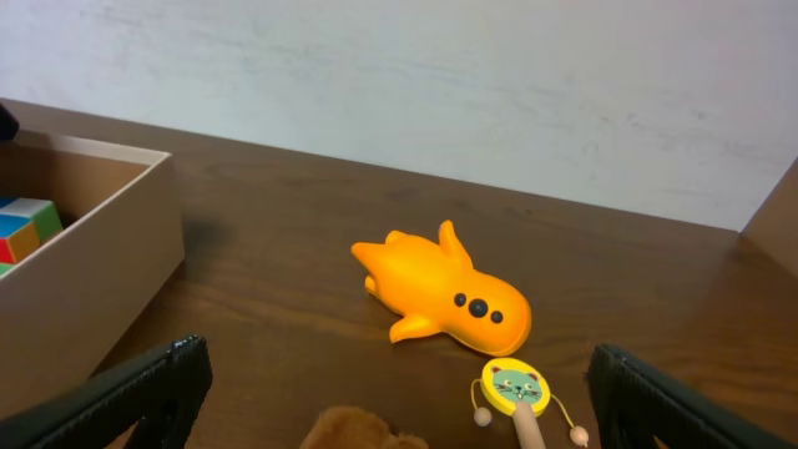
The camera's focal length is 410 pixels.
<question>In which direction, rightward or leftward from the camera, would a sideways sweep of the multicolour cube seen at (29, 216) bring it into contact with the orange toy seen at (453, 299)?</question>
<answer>rightward</answer>
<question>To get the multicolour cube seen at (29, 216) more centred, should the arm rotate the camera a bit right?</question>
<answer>no</answer>
